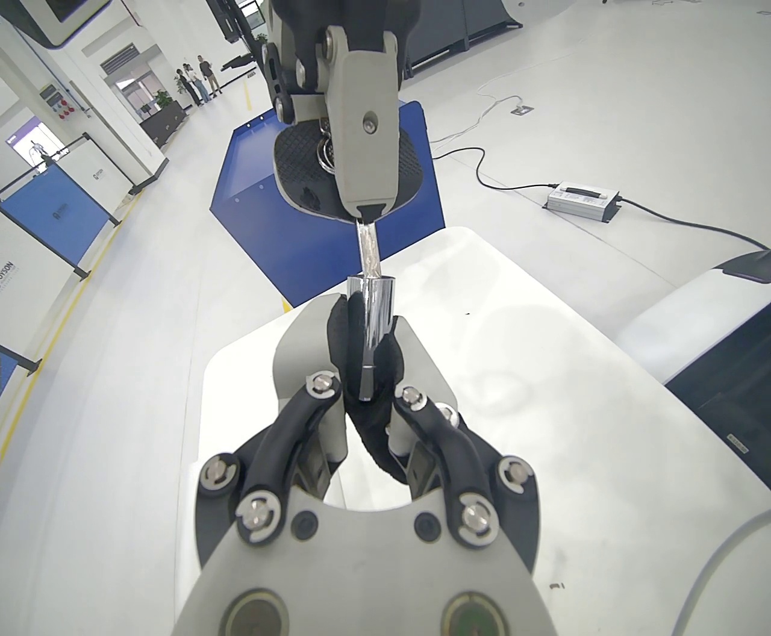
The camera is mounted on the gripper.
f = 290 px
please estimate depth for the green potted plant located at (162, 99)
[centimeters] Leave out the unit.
527
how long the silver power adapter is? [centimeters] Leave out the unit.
29
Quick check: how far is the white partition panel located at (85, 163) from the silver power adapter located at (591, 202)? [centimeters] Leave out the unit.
638
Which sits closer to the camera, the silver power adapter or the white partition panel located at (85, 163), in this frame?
silver power adapter
